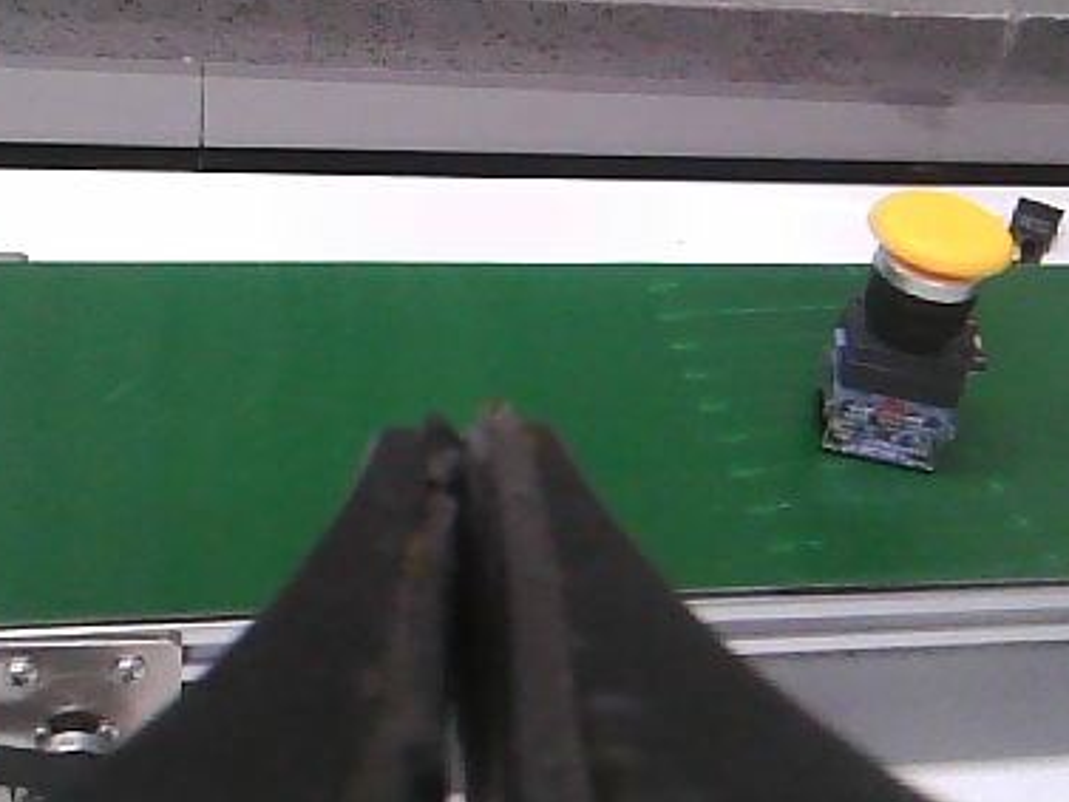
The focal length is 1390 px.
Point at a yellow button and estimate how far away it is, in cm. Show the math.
Location: (942, 233)
Edges: (874, 235), (1008, 235)
Apparent size = 1008 - 874 = 134 px
True size ≈ 3.7 cm
Depth = focal length · true size / apparent size = 1390 · 3.7 / 134 = 38.4 cm
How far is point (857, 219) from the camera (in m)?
0.67
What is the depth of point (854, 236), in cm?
65.4
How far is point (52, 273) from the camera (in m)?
0.44
